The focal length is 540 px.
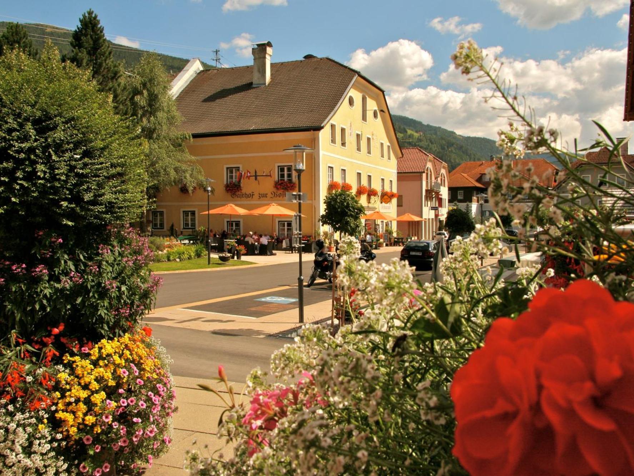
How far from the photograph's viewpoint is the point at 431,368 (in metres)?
1.26

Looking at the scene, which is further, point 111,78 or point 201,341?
point 111,78

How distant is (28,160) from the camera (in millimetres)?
4231

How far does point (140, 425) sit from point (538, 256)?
37.9 ft

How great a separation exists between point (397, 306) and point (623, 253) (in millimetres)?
529

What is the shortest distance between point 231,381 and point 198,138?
114 feet

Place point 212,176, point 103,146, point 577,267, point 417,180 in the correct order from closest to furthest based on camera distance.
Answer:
point 577,267 < point 103,146 < point 212,176 < point 417,180

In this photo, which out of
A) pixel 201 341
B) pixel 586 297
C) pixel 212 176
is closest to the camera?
pixel 586 297

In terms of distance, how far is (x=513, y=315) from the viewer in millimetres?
1057

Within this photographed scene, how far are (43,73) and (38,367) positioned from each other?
249 cm

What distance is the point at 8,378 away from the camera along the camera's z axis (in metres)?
3.73

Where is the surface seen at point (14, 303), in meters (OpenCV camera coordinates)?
(-2.33, 0.50, 4.13)

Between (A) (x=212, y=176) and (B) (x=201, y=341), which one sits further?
(A) (x=212, y=176)

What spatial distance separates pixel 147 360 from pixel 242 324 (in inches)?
324

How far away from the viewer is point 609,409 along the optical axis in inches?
24.7

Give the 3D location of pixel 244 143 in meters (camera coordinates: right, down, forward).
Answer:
(-5.21, -6.77, 38.79)

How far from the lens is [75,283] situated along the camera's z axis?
4.30 m

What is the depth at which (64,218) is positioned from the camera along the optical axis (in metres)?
4.30

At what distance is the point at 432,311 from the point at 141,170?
4.32 metres

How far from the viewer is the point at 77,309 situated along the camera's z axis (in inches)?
171

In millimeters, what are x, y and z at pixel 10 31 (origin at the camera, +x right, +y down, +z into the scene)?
(-14440, -9700, 25321)

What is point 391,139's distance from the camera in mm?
49417

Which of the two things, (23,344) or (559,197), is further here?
(23,344)
